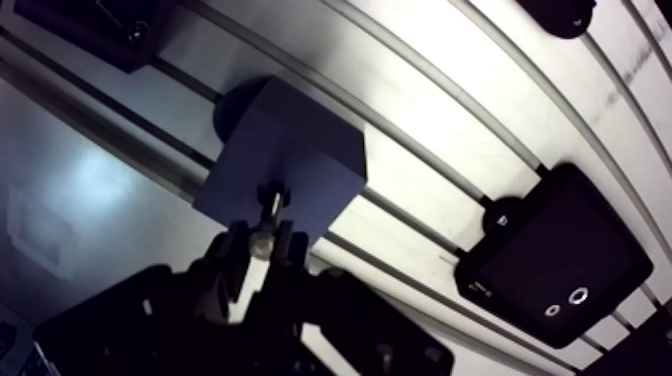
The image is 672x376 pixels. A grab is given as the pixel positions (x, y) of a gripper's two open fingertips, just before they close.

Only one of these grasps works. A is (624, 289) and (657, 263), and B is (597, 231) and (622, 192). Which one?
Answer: B

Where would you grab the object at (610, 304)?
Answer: [[524, 189], [573, 242]]

